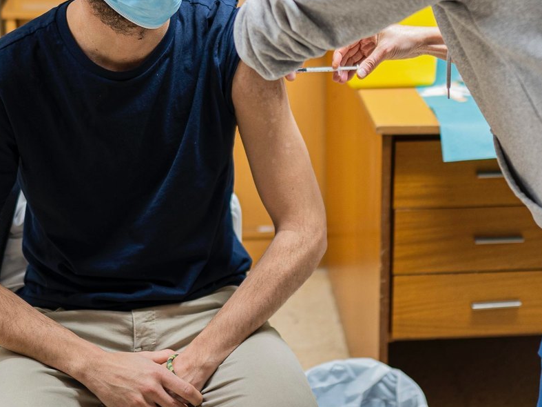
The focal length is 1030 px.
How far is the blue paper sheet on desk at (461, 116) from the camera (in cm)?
205.9
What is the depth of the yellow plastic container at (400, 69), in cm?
232.8
